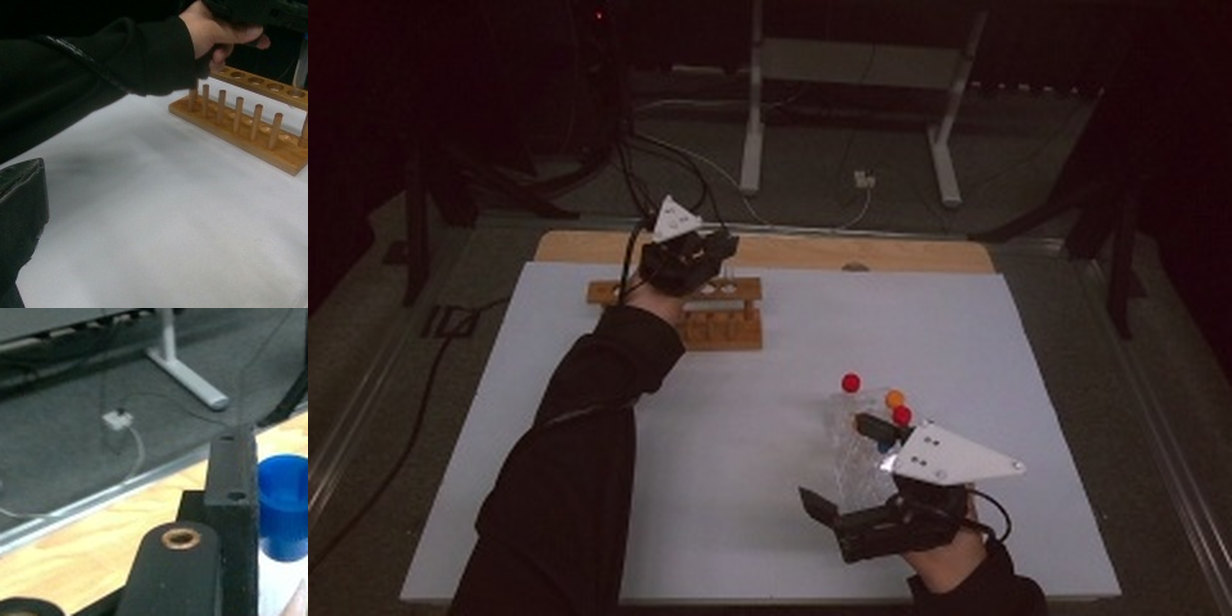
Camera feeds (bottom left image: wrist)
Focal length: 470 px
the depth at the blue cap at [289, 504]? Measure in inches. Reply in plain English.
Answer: In camera coordinates, the blue cap at [289, 504] has a depth of 3.5 in.
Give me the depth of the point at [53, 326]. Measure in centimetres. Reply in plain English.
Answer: In camera coordinates, the point at [53, 326] has a depth of 157.6 cm.
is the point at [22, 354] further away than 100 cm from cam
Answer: Yes
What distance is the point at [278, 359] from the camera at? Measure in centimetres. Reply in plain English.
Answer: The point at [278, 359] is at a depth of 179.3 cm.
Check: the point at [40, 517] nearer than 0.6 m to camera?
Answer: No
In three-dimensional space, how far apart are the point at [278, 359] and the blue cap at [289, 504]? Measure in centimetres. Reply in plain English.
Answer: The 3D distance between the point at [278, 359] and the blue cap at [289, 504] comes to 181.5 cm.
